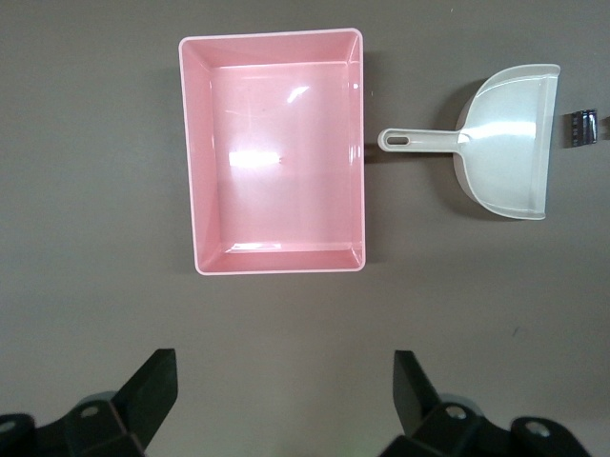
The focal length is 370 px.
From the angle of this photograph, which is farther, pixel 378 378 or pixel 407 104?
pixel 378 378

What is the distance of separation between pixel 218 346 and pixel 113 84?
46.9 cm

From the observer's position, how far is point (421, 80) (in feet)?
1.901

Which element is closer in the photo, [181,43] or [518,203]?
[181,43]

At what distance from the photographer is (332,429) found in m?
0.661

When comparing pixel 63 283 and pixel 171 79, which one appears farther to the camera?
pixel 63 283

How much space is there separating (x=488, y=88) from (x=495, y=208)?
189 millimetres

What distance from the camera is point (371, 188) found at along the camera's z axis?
0.603 m

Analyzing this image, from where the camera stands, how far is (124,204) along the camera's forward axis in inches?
24.27

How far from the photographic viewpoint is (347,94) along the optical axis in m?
0.582

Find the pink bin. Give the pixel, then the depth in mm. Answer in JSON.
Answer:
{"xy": [276, 152], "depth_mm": 597}

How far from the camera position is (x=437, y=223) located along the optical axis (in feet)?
1.995

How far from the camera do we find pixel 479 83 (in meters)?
0.578

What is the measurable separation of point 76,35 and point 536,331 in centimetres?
90.1

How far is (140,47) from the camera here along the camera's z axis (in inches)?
22.94

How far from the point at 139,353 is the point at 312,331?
12.18 inches

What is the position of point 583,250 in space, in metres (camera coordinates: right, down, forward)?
(0.457, 0.030, 0.607)

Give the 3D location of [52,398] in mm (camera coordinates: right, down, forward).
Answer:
(-465, 303, 667)
